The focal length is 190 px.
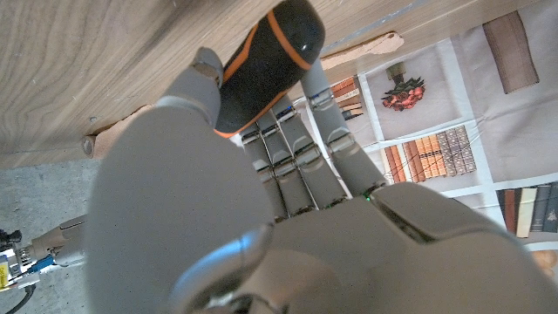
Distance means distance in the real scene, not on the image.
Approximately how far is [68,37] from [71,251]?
308 mm

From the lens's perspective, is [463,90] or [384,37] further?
[463,90]

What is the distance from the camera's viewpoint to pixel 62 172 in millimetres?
659

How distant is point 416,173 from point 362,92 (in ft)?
0.822

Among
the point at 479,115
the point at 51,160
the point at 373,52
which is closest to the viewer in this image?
the point at 373,52

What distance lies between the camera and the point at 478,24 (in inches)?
16.24

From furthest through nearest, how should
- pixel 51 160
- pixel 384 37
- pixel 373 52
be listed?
pixel 51 160 → pixel 373 52 → pixel 384 37

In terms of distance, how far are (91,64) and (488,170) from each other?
748 mm

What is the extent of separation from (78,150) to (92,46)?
54.1 centimetres

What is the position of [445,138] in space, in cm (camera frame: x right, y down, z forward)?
(42.3, -5.3, 47.8)

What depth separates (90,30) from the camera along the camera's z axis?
17.3cm

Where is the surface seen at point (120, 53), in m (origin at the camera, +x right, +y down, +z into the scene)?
(-0.168, -0.109, 0.212)

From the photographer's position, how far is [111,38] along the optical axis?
0.187 m

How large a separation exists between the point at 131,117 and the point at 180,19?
30.4cm

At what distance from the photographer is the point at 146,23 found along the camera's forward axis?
18.1 cm

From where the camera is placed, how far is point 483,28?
421 mm

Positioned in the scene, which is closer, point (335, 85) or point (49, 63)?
point (49, 63)

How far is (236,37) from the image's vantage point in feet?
0.780

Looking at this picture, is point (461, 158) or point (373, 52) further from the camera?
point (461, 158)

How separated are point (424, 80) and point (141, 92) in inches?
24.25

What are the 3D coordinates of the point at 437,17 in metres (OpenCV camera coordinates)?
(0.278, -0.226, 0.331)

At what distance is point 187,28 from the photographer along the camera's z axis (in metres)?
0.201

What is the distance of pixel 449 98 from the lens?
46.4 centimetres
